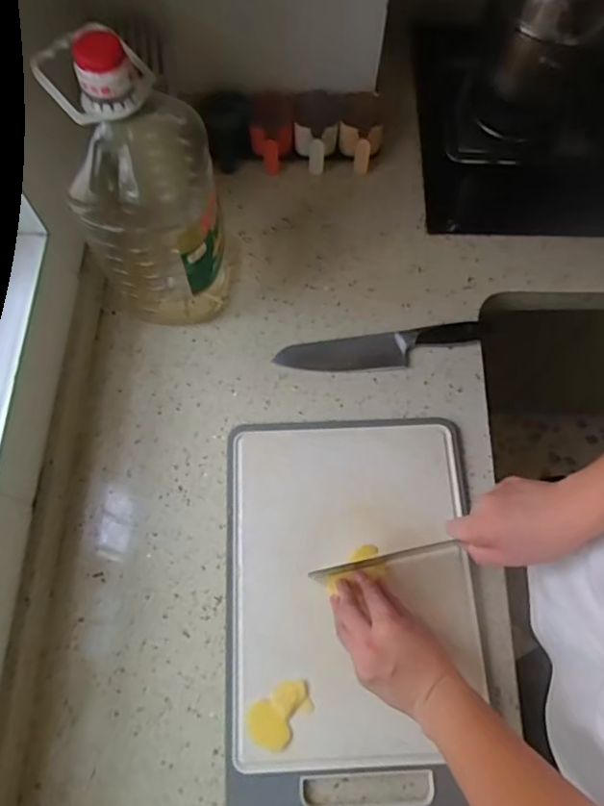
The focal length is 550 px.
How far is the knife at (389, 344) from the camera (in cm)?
73.8
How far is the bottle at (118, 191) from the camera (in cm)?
62.8
